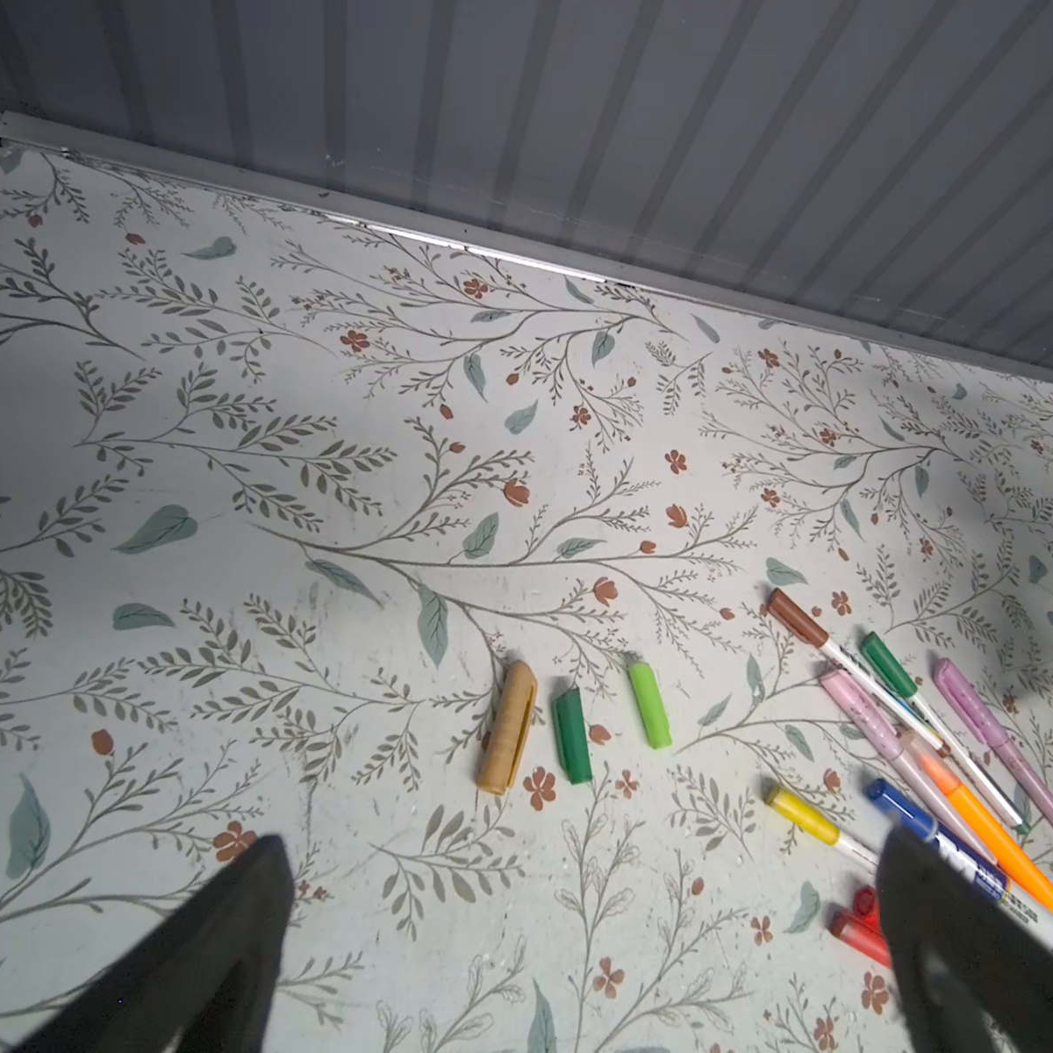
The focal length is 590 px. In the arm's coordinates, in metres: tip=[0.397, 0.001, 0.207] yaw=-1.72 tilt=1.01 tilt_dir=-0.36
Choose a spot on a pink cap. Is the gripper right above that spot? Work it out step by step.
Pink cap: pixel (840, 685)
Going straight down, the gripper lands at: (432, 879)
Offset right in the picture ~ 0.230 m
Offset up in the picture ~ 0.094 m
Picture right, in the arm's axes = (cos(yaw), sin(yaw)) = (cos(-1.72), sin(-1.72)) = (-0.149, -0.989)
Picture up, in the arm's axes = (-sin(yaw), cos(yaw)) = (0.989, -0.149)
Move = offset right * picture right + offset up * picture up = 0.230 * (-0.149, -0.989) + 0.094 * (0.989, -0.149) = (0.059, -0.241) m
New position = tip + move = (0.397, 0.001) + (0.059, -0.241) = (0.456, -0.240) m
Distance to move = sqrt(0.059**2 + (-0.241)**2) = 0.248 m
Lined up (within 0.02 m)? 0.248 >= 0.02, so no
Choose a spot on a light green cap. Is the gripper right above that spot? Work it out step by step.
Light green cap: pixel (647, 692)
Going straight down, the gripper lands at: (432, 879)
Offset right in the picture ~ 0.101 m
Offset up in the picture ~ 0.080 m
Picture right, in the arm's axes = (cos(yaw), sin(yaw)) = (cos(-1.72), sin(-1.72)) = (-0.149, -0.989)
Picture up, in the arm's axes = (-sin(yaw), cos(yaw)) = (0.989, -0.149)
Move = offset right * picture right + offset up * picture up = 0.101 * (-0.149, -0.989) + 0.080 * (0.989, -0.149) = (0.064, -0.112) m
New position = tip + move = (0.397, 0.001) + (0.064, -0.112) = (0.461, -0.111) m
Distance to move = sqrt(0.064**2 + (-0.112)**2) = 0.129 m
Lined up (within 0.02 m)? 0.129 >= 0.02, so no
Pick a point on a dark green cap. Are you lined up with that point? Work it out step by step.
Dark green cap: pixel (571, 721)
Going straight down, the gripper lands at: (432, 879)
Offset right in the picture ~ 0.059 m
Offset up in the picture ~ 0.064 m
Picture right, in the arm's axes = (cos(yaw), sin(yaw)) = (cos(-1.72), sin(-1.72)) = (-0.149, -0.989)
Picture up, in the arm's axes = (-sin(yaw), cos(yaw)) = (0.989, -0.149)
Move = offset right * picture right + offset up * picture up = 0.059 * (-0.149, -0.989) + 0.064 * (0.989, -0.149) = (0.055, -0.068) m
New position = tip + move = (0.397, 0.001) + (0.055, -0.068) = (0.452, -0.067) m
Distance to move = sqrt(0.055**2 + (-0.068)**2) = 0.087 m
Lined up (within 0.02 m)? 0.087 >= 0.02, so no
